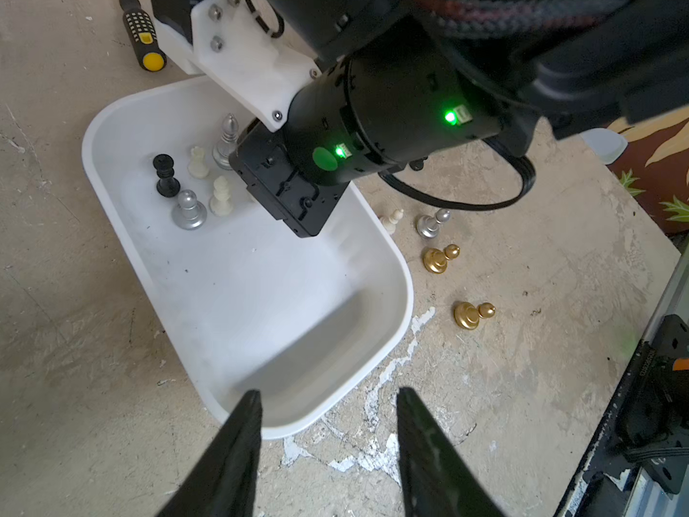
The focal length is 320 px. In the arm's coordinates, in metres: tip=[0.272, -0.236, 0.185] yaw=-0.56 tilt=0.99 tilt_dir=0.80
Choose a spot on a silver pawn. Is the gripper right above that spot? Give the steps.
Silver pawn: at (188, 210)
Where the gripper would land: (262, 408)
Gap right in the picture ≈ -0.076 m
Gap up in the picture ≈ 0.136 m
Picture right, in the arm's axes = (cos(yaw), sin(yaw)) = (cos(-0.56), sin(-0.56)) = (0.847, -0.531)
Picture up, in the arm's axes = (-sin(yaw), cos(yaw)) = (0.531, 0.847)
Move = gap right · picture right + gap up · picture up = -0.076 · (0.847, -0.531) + 0.136 · (0.531, 0.847) = (0.008, 0.156) m
Target = tip + move = (0.272, -0.236) + (0.008, 0.156) = (0.280, -0.080) m
Length of the move = √(0.008² + 0.156²) = 0.156 m
Lined up (within 0.02 m)? 0.156 ≥ 0.02, so no
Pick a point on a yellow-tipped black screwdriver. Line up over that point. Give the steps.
Yellow-tipped black screwdriver: at (143, 34)
Where the gripper would land: (262, 408)
Gap right in the picture ≈ -0.146 m
Gap up in the picture ≈ 0.293 m
Picture right, in the arm's axes = (cos(yaw), sin(yaw)) = (cos(-0.56), sin(-0.56)) = (0.847, -0.531)
Picture up, in the arm's axes = (-sin(yaw), cos(yaw)) = (0.531, 0.847)
Move = gap right · picture right + gap up · picture up = -0.146 · (0.847, -0.531) + 0.293 · (0.531, 0.847) = (0.032, 0.326) m
Target = tip + move = (0.272, -0.236) + (0.032, 0.326) = (0.304, 0.090) m
Length of the move = √(0.032² + 0.326²) = 0.328 m
Already lined up (within 0.02 m)? 0.328 ≥ 0.02, so no
